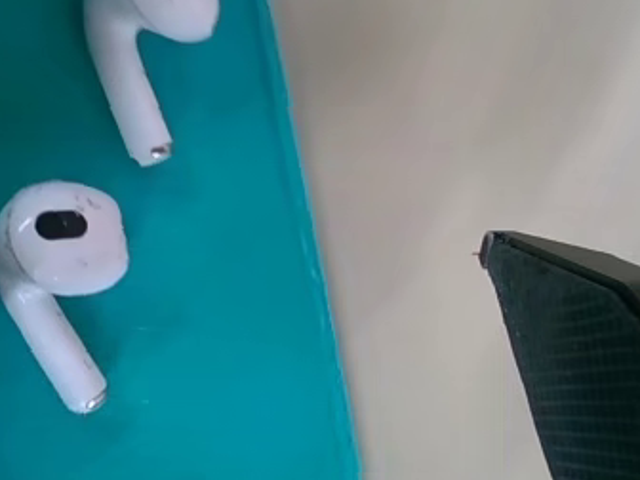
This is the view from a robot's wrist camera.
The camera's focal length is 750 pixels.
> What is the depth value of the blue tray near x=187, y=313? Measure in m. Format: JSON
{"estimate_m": 0.135}
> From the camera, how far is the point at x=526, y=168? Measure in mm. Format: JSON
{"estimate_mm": 159}
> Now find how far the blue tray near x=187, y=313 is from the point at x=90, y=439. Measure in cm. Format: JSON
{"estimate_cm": 2.8}
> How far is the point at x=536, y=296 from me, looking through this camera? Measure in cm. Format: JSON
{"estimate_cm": 9.6}
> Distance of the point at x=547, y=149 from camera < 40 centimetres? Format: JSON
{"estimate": true}
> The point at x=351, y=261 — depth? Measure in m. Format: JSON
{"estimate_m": 0.146}
